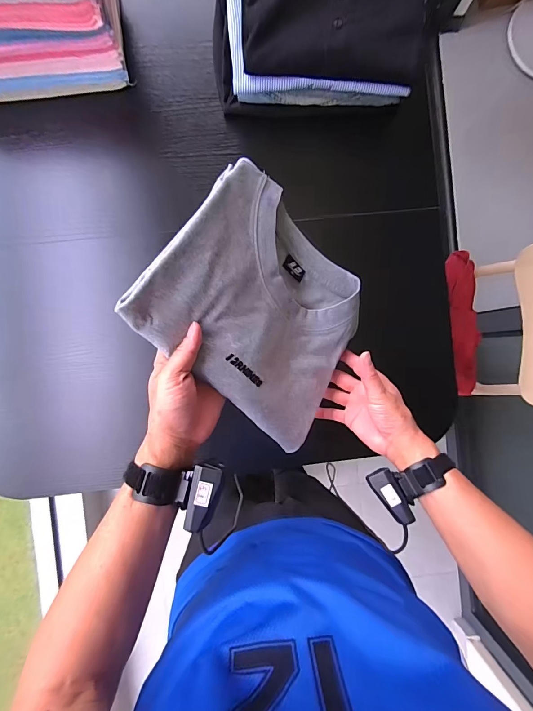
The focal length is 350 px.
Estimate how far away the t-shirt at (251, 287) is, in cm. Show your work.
Opposite edges: (131, 285), (309, 430)
Physical span ~ 28.5 cm
Span in pixels = sqrt((309 - 131)**2 + (430 - 285)**2) = 230 px
Distance from the camera = focal length * physical span / span in pixels = 350 * 28.5 / 230 = 43.4 cm
